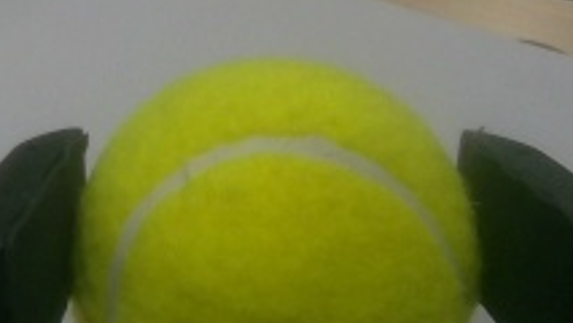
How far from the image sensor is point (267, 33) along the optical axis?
0.985 ft

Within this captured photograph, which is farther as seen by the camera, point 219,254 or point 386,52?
point 386,52

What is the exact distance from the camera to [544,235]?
0.258 ft

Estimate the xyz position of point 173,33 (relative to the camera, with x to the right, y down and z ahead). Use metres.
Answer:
(-0.059, -0.066, 0.296)

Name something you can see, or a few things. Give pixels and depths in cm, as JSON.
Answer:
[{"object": "fuzzy yellow-green tennis ball", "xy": [273, 251], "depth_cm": 7.2}]

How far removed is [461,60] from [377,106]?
8.91 inches

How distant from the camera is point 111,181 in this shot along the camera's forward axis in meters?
0.079

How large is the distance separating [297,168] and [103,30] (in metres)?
0.250

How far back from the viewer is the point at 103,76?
0.880ft

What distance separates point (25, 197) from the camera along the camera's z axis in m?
0.068

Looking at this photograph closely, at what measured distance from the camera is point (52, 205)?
2.90 inches

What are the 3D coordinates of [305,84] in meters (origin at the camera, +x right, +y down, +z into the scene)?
(0.002, -0.011, 0.082)

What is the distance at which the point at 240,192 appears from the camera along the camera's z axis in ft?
0.237

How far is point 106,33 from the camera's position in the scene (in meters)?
0.293

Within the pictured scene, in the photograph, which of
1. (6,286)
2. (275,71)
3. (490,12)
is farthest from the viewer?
(490,12)

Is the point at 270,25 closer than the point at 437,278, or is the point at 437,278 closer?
the point at 437,278

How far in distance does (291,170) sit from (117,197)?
0.024 metres

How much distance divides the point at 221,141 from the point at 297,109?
0.011 metres
